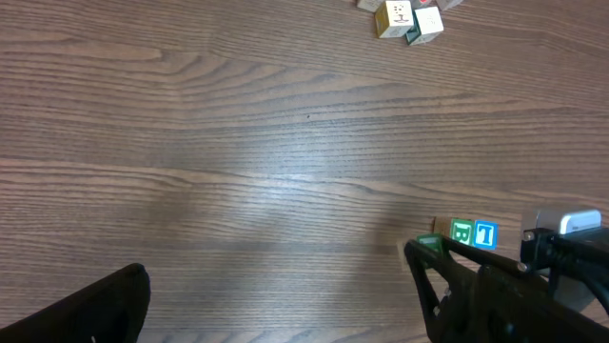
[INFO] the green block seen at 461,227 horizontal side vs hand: Right.
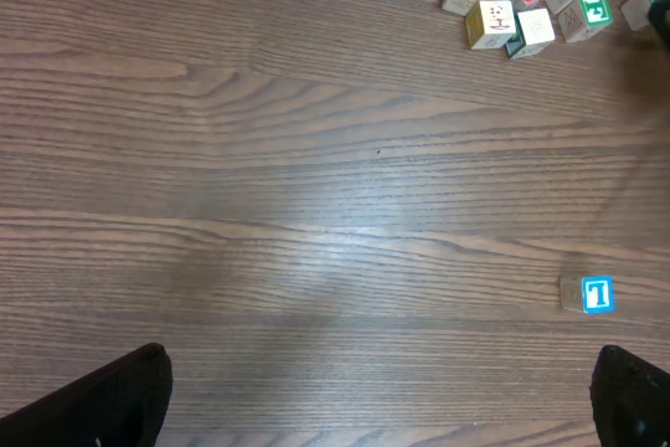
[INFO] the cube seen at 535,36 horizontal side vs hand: Right.
